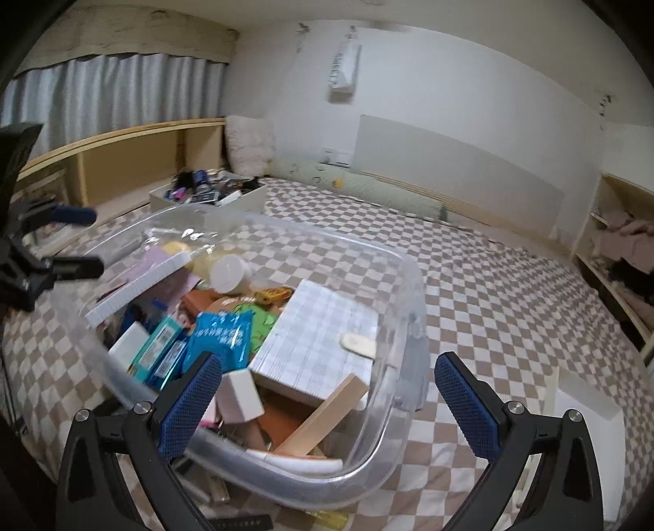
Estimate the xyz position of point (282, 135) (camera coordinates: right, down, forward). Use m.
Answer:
(-0.261, -0.799, 1.212)

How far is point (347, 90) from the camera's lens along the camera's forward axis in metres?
0.95

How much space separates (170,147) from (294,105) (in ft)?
2.23

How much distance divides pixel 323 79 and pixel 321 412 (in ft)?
4.54

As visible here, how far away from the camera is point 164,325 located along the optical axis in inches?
8.02

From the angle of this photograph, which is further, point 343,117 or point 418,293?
point 343,117

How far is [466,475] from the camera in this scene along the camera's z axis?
224 mm

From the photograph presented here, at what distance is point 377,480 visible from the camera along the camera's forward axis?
3.51 inches

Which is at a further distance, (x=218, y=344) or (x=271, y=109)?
(x=271, y=109)

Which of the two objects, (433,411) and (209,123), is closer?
(433,411)

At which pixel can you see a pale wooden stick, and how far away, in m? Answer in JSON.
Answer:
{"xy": [323, 417], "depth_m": 0.171}

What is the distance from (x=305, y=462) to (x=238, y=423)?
7.4cm

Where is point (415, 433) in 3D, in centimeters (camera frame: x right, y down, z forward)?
(11.7, 21.0, 28.5)

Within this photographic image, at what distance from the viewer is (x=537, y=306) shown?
0.59m

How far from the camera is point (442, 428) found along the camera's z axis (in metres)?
0.29

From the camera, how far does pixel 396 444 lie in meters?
0.11

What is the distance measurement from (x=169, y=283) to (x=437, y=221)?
1.02 m

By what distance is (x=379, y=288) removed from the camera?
0.29 metres
